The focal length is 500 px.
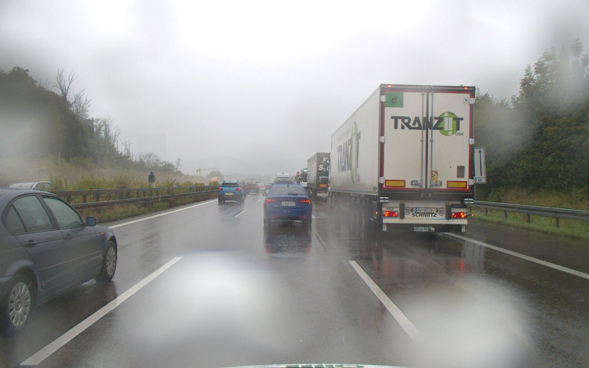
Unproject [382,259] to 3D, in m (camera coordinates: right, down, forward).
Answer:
(2.20, 1.98, 13.18)

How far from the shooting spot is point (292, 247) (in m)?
17.1

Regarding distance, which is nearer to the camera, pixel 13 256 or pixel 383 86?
pixel 13 256

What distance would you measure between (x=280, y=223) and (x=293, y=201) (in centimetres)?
83

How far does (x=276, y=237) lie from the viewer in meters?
17.0

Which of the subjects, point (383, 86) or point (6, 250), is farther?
point (383, 86)

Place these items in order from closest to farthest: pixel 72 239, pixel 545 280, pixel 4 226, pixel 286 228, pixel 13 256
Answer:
1. pixel 13 256
2. pixel 4 226
3. pixel 72 239
4. pixel 286 228
5. pixel 545 280

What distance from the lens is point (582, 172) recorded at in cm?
2270

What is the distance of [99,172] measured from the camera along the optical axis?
2985cm

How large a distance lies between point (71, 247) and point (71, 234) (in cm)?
19

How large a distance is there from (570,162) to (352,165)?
15072 mm

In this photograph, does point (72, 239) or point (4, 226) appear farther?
point (72, 239)

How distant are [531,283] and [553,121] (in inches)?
346

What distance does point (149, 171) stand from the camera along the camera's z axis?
30668mm

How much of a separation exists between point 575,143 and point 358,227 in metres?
14.0

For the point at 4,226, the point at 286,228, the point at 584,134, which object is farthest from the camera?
the point at 584,134

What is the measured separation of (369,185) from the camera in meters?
13.3

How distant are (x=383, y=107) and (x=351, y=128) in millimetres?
975

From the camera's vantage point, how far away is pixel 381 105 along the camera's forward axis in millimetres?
13223

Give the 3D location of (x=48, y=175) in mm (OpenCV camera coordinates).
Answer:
(-10039, -202, 19868)

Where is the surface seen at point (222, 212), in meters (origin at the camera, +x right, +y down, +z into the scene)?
(-5.55, 2.14, 35.95)

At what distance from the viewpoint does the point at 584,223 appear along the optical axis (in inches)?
742

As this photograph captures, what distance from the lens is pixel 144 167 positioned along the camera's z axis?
1204 inches
